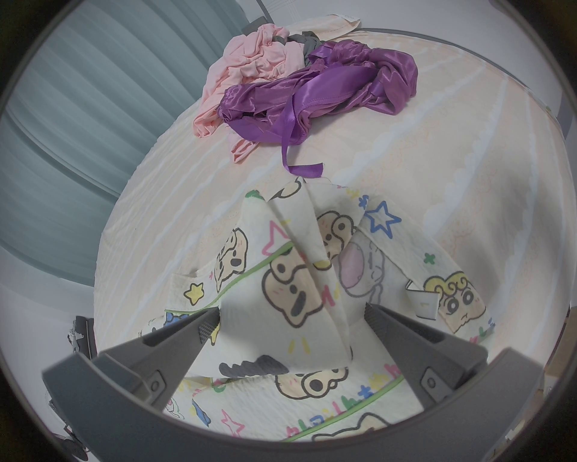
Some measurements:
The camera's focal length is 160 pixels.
Query: Is the point at column 349, row 273 set back farther from the camera than the point at column 375, row 108? Yes or no?
Result: no
Query: How far does the point at column 269, row 126 lie from the point of view of this shot? Round it. Reply in plain English.
Result: That's 7 inches.
Query: Report the depth value at the point at column 403, row 306. Round it. Reply in plain English.
Result: It's about 3 inches away.
Query: What's the depth of the point at column 406, row 231 in this frame? Round it. Reply in plain English.
Result: I'd say 4 inches.
Query: Give me the range from the camera to the point at column 196, row 172. Round it. Reply in plain English.
Result: Around 9 inches.
